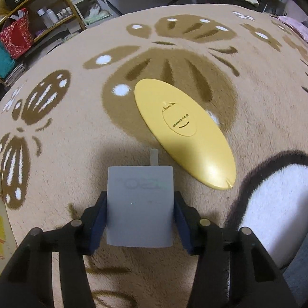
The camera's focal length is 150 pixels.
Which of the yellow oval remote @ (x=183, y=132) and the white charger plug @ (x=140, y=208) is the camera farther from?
the yellow oval remote
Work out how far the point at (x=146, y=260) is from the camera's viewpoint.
10.4 cm
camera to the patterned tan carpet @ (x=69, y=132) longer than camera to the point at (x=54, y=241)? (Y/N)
Y
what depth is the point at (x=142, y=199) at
9.7 cm
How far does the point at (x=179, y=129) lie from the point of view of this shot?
13.1 cm
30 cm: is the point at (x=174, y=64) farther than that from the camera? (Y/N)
N
